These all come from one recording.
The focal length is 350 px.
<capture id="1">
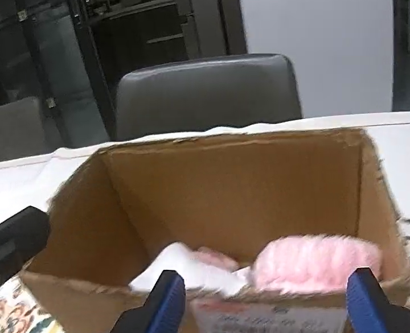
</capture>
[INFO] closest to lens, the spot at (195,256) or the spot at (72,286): the spot at (72,286)
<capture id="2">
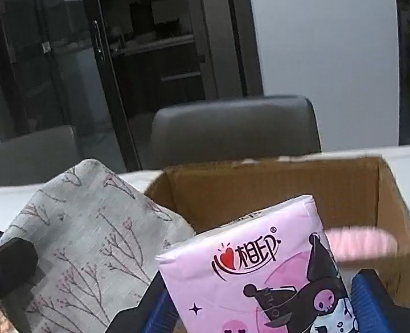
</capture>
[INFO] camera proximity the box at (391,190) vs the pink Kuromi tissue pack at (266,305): the pink Kuromi tissue pack
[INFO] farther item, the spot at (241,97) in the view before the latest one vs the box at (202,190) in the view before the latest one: the spot at (241,97) in the view before the latest one
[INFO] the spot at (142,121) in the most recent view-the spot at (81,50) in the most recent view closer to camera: the spot at (81,50) in the most recent view
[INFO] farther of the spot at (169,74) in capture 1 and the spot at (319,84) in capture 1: the spot at (319,84) in capture 1
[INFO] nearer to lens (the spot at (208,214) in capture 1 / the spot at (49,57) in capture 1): the spot at (208,214) in capture 1
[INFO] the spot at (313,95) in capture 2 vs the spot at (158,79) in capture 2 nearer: the spot at (313,95) in capture 2
